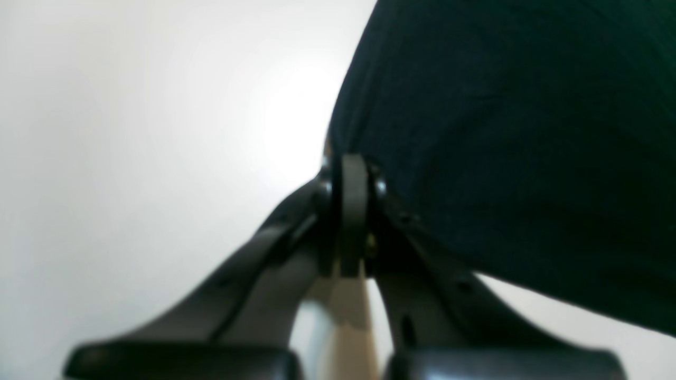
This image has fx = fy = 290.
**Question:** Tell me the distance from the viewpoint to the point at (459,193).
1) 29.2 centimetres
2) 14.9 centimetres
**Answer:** 2

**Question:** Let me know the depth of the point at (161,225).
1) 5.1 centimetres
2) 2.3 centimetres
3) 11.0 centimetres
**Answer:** 3

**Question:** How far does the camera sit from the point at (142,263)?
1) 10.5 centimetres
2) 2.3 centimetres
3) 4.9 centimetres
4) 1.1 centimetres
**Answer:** 1

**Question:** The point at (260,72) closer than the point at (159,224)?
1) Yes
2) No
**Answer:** 2

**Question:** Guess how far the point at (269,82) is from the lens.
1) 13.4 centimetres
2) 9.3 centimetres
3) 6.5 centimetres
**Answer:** 1

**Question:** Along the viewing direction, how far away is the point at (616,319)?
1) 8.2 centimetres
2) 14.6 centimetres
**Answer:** 2

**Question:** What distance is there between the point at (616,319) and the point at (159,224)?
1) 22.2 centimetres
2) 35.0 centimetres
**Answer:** 1

